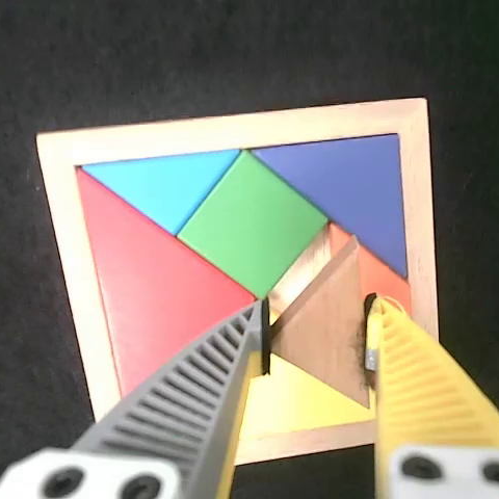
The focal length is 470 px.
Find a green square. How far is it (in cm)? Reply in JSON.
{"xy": [252, 220], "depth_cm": 15.7}
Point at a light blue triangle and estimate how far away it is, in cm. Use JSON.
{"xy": [165, 187], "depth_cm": 15.1}
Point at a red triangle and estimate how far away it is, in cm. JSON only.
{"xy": [155, 296], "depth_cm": 15.7}
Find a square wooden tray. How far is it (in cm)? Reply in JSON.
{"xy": [233, 130], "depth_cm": 15.2}
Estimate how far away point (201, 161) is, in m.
0.151
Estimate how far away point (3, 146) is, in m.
0.147
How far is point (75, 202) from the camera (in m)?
0.150
